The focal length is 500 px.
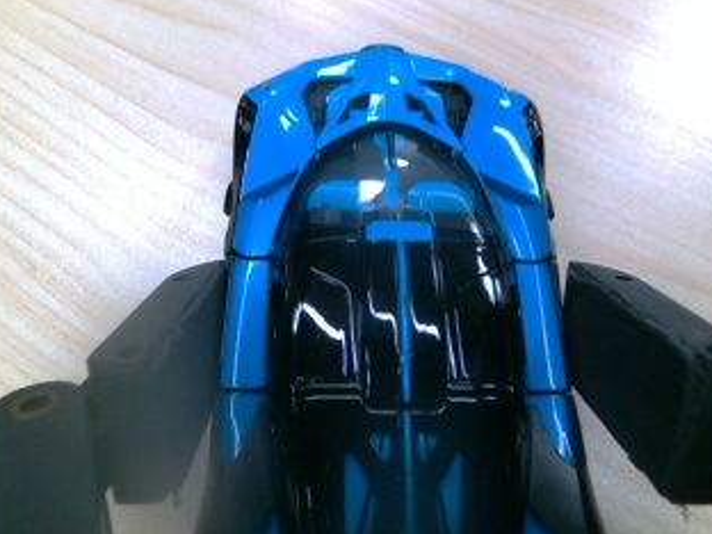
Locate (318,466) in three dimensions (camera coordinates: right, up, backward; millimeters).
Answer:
(-5, -28, -70)

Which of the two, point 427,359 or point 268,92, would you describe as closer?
point 427,359

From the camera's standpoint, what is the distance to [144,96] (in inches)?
5.40

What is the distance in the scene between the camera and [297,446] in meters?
0.07

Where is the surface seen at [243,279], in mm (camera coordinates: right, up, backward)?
(-19, -2, -82)

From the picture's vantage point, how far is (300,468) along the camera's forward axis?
0.07 meters

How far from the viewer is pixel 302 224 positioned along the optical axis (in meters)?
0.08

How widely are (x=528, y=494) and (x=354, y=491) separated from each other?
0.03 m

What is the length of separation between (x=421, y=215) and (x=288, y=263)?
0.02 metres

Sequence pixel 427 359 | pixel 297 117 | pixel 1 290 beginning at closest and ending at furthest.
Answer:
pixel 427 359 < pixel 297 117 < pixel 1 290

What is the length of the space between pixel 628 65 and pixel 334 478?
0.14 meters

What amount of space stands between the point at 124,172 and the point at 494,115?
9.3 centimetres

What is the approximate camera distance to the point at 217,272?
0.278ft

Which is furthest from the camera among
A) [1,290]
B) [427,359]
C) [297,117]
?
[1,290]

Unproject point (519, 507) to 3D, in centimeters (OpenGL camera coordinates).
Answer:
(2.4, -3.5, -7.2)

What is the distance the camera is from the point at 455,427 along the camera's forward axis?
0.233 feet

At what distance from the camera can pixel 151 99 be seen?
13.7cm

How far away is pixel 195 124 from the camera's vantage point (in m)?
0.13

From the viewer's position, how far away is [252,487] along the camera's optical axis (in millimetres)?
71

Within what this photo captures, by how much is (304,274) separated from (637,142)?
108 millimetres
